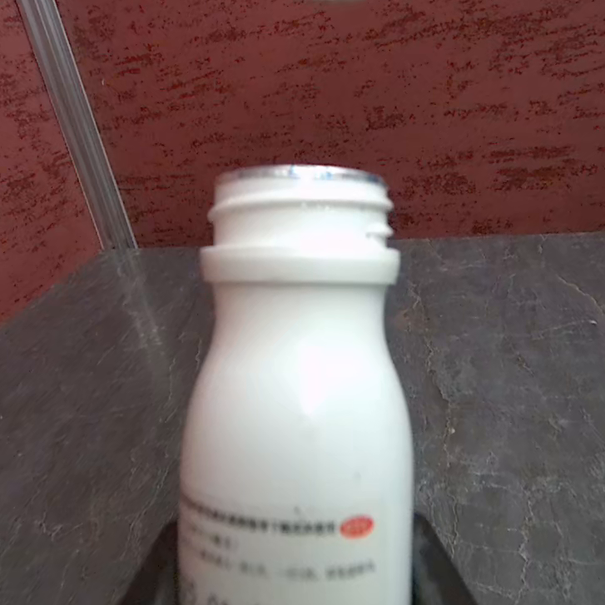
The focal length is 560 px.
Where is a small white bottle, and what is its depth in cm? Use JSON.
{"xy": [297, 393], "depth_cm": 7.1}
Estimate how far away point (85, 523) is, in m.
0.340
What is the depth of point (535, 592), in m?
0.246
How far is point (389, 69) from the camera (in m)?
0.592
